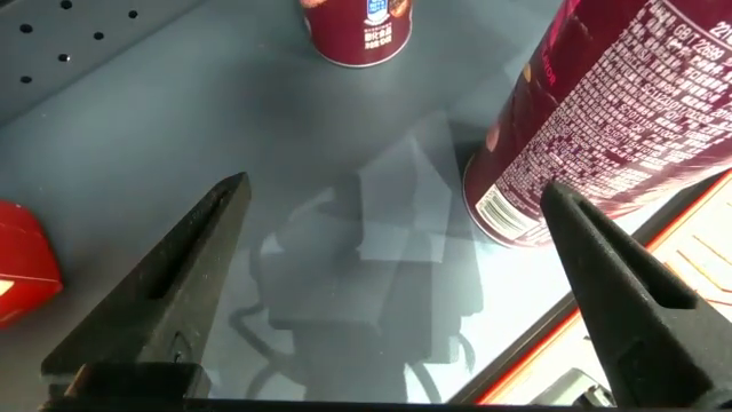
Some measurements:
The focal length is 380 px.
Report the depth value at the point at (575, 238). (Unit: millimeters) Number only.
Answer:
103
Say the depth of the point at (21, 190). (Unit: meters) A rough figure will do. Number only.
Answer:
0.22
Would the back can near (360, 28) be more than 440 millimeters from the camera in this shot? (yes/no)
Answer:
No
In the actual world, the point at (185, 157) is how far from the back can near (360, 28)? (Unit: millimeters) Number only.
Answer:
128
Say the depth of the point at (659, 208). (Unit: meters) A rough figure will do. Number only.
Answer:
0.20
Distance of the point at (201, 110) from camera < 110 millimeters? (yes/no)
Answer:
No
